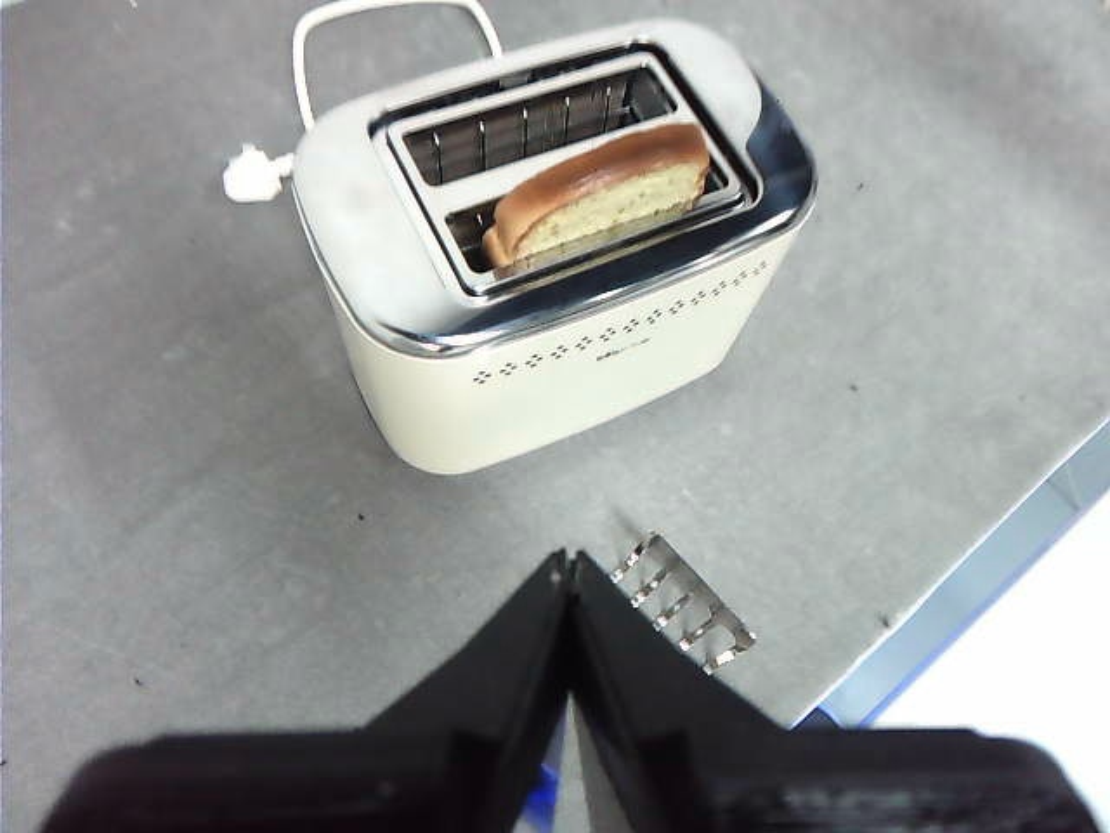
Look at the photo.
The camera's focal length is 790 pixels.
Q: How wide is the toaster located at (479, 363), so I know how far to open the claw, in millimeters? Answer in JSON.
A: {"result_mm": 250}
